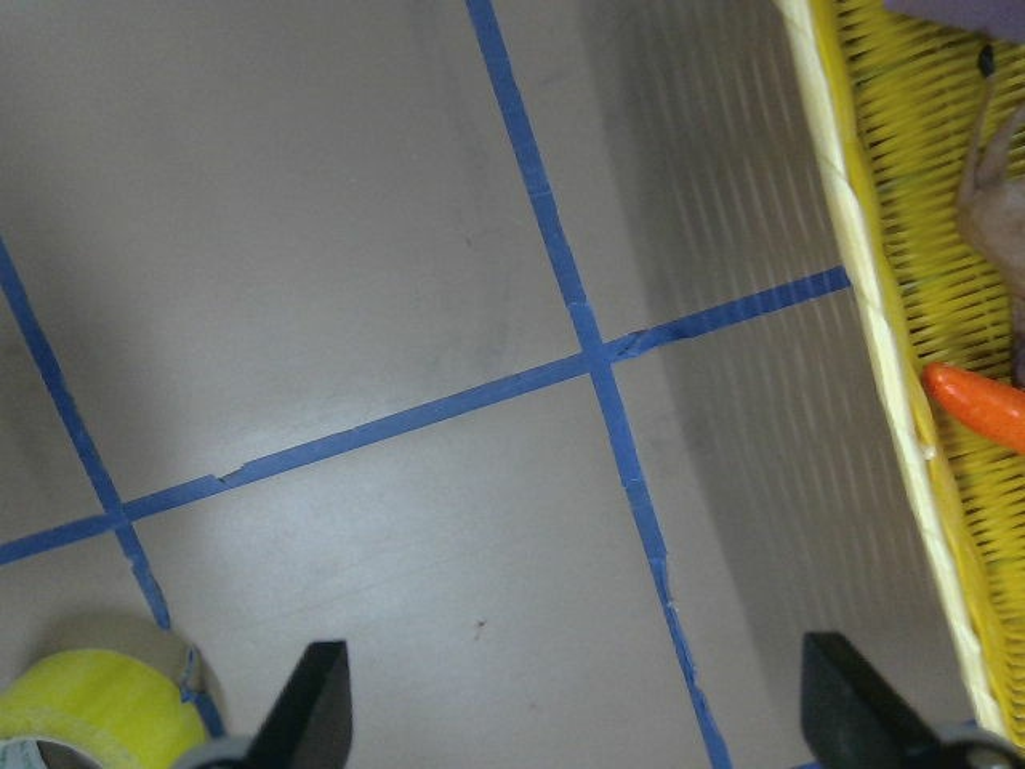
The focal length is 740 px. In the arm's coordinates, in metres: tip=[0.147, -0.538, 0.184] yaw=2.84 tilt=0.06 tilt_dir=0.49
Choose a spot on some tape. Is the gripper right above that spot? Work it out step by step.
Tape: at (101, 704)
Where the gripper would land: (562, 454)
Error right in the image ≈ -0.216 m
Error up in the image ≈ -0.110 m
Image right, in the arm's axes = (cos(yaw), sin(yaw)) = (cos(2.84), sin(2.84)) = (-0.955, 0.297)
Image up, in the arm's axes = (-sin(yaw), cos(yaw)) = (-0.297, -0.955)
Move = error right × image right + error up × image up = -0.216 × (-0.955, 0.297) + (-0.110) × (-0.297, -0.955) = (0.239, 0.041) m
Goal = tip + move = (0.147, -0.538) + (0.239, 0.041) = (0.386, -0.497) m
Length of the move = √(0.239² + 0.041²) = 0.242 m
Lined up (within 0.02 m)? 0.242 ≥ 0.02, so no
